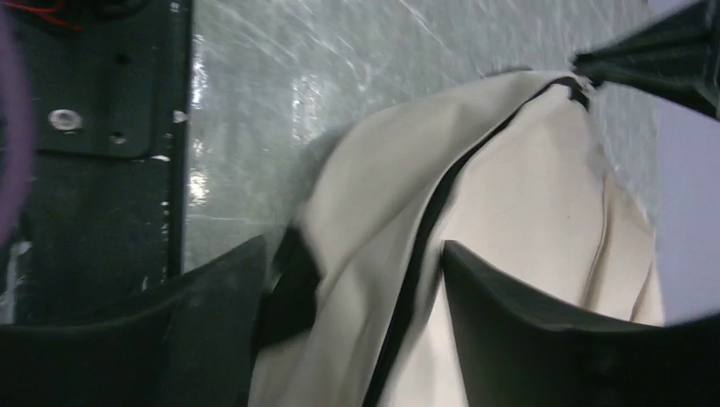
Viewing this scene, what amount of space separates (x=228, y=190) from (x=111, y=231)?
64 millimetres

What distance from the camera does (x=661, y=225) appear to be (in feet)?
1.973

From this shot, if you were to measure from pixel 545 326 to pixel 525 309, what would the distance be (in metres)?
0.013

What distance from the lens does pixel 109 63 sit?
185mm

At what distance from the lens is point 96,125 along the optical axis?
7.14 inches

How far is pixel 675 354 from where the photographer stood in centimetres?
4.0

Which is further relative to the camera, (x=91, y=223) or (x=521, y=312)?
(x=91, y=223)

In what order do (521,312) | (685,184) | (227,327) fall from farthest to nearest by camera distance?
(685,184) → (227,327) → (521,312)

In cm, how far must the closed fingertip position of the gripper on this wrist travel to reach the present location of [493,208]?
9.4

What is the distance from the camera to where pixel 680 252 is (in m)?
0.580

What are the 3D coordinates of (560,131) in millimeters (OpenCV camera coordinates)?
(128, -47, 242)

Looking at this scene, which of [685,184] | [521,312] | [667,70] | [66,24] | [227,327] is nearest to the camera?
[521,312]

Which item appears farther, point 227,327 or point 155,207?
point 155,207

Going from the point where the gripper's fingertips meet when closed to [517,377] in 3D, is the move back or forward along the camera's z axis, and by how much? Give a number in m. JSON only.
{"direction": "back", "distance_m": 0.075}

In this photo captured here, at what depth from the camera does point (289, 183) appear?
0.808 ft

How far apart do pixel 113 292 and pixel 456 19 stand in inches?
13.41

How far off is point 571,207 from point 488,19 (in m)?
0.225

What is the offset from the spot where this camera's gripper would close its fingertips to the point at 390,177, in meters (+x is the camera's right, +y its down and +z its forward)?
(0.018, -0.032, 0.048)

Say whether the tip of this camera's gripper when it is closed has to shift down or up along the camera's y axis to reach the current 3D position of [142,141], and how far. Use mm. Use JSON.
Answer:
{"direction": "up", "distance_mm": 51}

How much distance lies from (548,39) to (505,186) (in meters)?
0.317

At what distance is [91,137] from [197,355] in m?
0.148

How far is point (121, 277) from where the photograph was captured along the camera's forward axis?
0.191m

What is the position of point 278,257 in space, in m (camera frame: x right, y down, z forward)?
(-0.057, 0.036, 0.238)

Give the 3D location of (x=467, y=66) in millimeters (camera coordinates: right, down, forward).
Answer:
(95, -128, 347)

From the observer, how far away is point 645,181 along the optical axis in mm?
576

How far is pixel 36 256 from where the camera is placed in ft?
0.561

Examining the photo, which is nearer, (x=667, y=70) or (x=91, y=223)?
(x=91, y=223)
